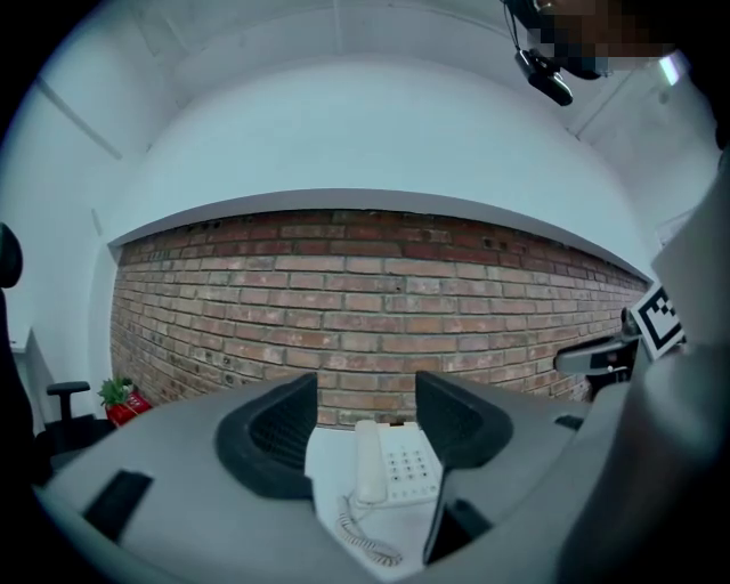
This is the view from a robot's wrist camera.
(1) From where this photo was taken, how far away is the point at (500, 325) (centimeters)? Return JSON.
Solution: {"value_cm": 48.5}
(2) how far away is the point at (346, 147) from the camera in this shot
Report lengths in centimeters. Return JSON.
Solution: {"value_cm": 43.7}
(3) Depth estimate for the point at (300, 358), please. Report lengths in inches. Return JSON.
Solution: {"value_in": 18.6}
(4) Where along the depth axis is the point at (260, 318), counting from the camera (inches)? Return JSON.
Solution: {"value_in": 19.5}
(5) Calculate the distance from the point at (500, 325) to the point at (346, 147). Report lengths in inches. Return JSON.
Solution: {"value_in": 29.8}
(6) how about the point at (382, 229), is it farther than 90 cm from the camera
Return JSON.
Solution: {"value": false}
